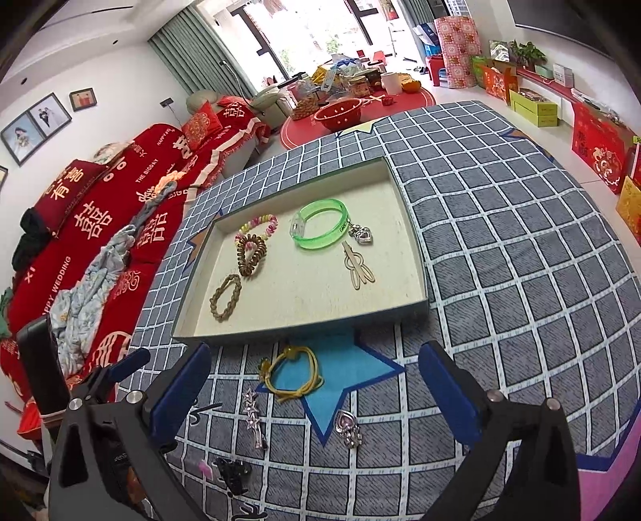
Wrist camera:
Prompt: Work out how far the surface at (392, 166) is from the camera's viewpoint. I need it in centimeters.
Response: 31.8 centimeters

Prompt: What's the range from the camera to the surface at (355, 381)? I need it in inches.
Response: 7.2 inches

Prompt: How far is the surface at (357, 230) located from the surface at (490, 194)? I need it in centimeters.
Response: 16.6 centimeters

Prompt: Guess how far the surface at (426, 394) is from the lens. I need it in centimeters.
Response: 15.2 centimeters

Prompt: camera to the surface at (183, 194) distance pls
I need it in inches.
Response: 45.3 inches

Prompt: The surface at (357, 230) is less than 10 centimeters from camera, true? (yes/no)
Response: no

